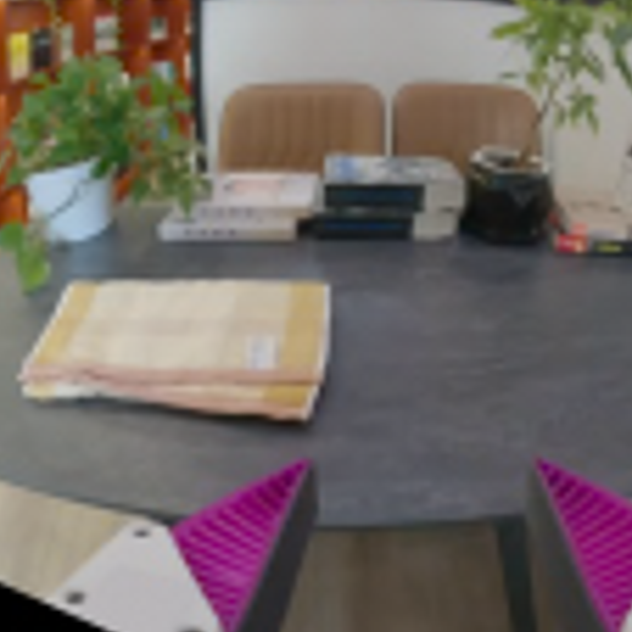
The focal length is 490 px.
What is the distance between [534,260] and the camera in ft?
2.10

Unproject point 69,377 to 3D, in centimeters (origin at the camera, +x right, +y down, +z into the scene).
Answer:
(-25.4, 6.6, 44.8)

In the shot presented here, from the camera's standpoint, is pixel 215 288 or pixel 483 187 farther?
pixel 483 187

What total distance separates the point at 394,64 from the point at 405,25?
0.15 metres

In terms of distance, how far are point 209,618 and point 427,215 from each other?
2.188 feet

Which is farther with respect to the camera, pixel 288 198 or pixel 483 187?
pixel 288 198

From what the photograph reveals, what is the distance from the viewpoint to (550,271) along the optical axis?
61.1 centimetres

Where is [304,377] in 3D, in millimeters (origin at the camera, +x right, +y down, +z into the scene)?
(-11, 56, 444)

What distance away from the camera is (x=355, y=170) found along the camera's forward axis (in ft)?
2.32

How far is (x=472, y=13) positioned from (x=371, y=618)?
1.83 metres

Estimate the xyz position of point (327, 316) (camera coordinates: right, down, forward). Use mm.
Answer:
(11, 0, 518)

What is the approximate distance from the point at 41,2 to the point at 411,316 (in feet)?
8.25

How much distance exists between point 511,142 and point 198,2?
1.19 metres

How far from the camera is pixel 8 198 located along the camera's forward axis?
6.327 feet

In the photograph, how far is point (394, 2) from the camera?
1417 millimetres

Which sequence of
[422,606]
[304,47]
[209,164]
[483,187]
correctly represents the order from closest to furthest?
[483,187], [422,606], [304,47], [209,164]

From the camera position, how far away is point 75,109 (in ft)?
1.91

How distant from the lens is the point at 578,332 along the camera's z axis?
0.50m

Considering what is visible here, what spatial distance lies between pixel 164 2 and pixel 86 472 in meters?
4.08

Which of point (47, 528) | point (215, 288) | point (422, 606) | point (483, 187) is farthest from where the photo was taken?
point (47, 528)

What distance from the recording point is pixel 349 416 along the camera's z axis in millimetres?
424

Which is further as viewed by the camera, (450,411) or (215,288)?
(215,288)

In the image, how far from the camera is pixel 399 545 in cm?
106.3
